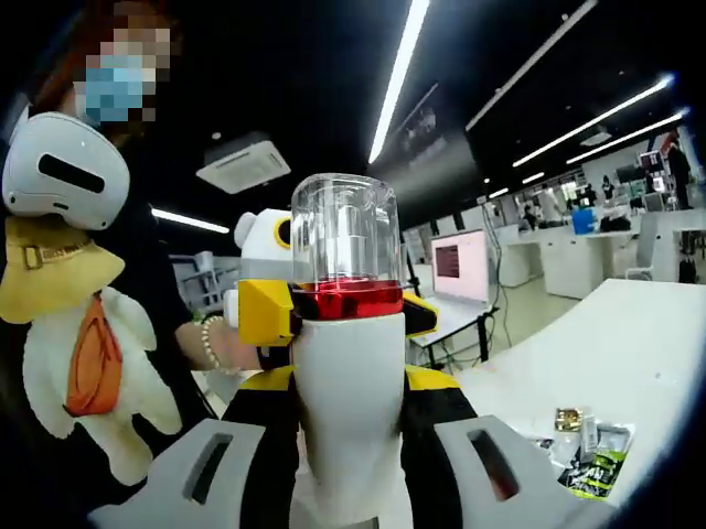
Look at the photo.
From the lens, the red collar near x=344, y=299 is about 7.7 centimetres away.
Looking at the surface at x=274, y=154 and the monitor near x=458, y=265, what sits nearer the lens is the monitor near x=458, y=265.
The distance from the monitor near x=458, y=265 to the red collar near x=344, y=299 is 77.1 centimetres.
